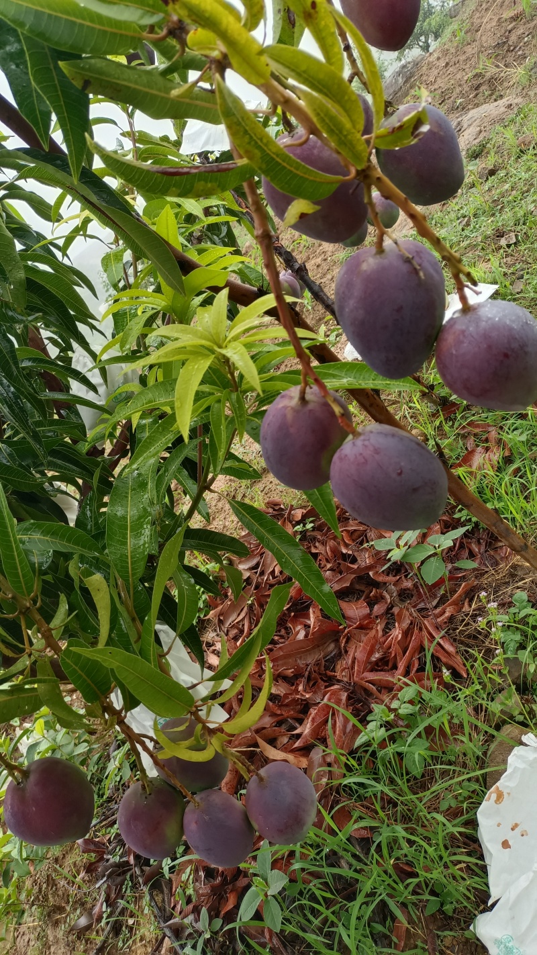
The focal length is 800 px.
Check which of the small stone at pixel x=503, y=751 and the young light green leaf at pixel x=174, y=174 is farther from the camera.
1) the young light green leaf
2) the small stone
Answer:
2) the small stone
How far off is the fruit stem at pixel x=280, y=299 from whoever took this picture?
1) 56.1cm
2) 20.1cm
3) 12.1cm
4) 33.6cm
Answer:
1) 56.1cm
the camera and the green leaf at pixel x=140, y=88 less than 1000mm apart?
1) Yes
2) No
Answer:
1) Yes
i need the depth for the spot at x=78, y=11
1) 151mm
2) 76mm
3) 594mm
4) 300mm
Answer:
3) 594mm
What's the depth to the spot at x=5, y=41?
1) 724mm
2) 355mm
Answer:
1) 724mm
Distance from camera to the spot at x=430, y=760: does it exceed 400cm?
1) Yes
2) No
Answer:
2) No
